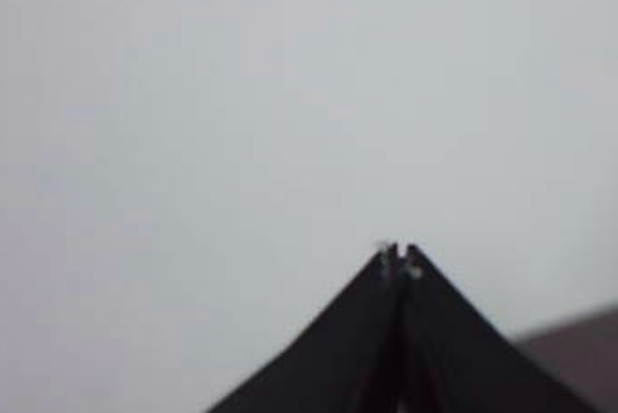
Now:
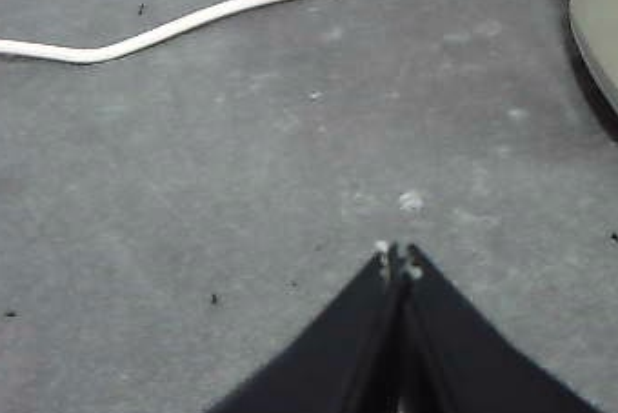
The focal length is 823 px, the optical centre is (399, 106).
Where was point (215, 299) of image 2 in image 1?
out of view
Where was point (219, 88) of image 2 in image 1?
out of view
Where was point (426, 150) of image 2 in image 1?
out of view
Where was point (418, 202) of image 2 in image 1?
out of view
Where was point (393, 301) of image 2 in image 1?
on the gripper
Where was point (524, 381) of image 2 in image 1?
on the gripper
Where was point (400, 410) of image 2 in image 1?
on the gripper
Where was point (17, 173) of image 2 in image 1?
out of view
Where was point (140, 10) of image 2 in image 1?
out of view
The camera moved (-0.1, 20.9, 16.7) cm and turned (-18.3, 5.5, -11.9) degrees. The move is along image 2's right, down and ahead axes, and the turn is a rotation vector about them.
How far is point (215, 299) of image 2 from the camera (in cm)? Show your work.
In image 1: out of view, so can't triangulate
Depth ≈ 29.6 cm
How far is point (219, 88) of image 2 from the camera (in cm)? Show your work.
In image 1: out of view, so can't triangulate
Depth ≈ 42.0 cm
